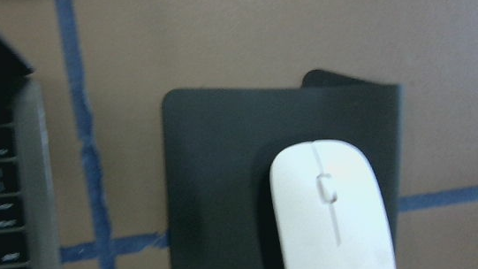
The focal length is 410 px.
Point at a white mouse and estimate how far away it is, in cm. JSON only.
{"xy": [331, 219], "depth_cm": 22.2}
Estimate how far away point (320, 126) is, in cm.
24.7
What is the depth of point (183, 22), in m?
0.241
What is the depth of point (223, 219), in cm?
23.7
